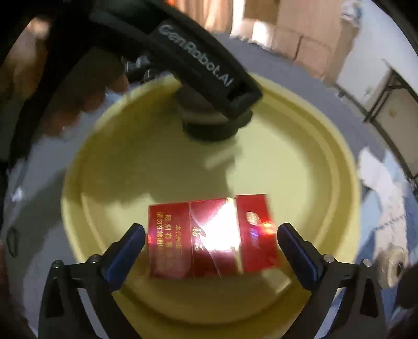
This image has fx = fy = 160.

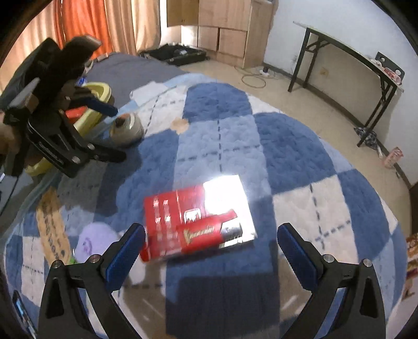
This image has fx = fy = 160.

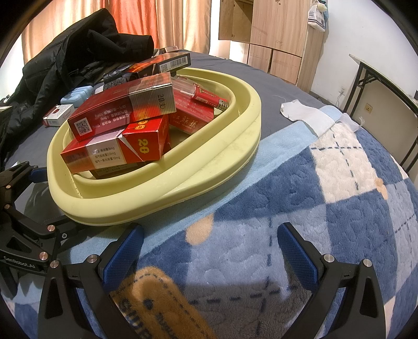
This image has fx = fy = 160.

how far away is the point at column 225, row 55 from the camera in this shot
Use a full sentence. The image puts the point at column 225, row 55 at a depth of 194.8 cm.
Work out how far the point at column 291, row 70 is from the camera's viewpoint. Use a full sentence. The image puts the point at column 291, row 70 at a depth of 126.6 cm.
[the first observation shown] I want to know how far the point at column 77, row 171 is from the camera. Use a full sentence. Seen from the camera, the point at column 77, row 171 lies at a depth of 14.0 cm.
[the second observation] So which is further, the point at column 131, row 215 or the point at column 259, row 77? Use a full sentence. When the point at column 131, row 215 and the point at column 259, row 77 are compared by camera distance, the farther is the point at column 259, row 77.
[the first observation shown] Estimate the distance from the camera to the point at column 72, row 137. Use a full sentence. The point at column 72, row 137 is at a depth of 24.7 cm.
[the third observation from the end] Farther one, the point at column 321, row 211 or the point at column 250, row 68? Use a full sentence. Of the point at column 321, row 211 and the point at column 250, row 68, the more remote from the camera is the point at column 250, row 68.
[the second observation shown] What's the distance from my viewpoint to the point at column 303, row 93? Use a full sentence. The point at column 303, row 93 has a depth from the camera of 124.7 cm.
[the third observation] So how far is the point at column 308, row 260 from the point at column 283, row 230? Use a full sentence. distance from the point at column 308, row 260 to the point at column 283, row 230 is roughly 3.0 cm
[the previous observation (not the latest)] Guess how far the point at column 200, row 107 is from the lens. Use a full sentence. Relative to the camera, the point at column 200, row 107 sits at a depth of 22.8 cm.
